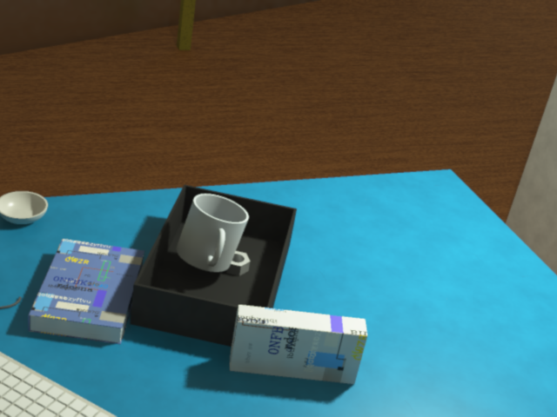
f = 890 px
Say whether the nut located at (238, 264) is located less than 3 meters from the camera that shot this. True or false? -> True.
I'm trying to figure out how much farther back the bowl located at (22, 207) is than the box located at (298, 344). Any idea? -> 0.28 meters.
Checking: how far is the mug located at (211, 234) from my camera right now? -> The depth is 1.37 meters.
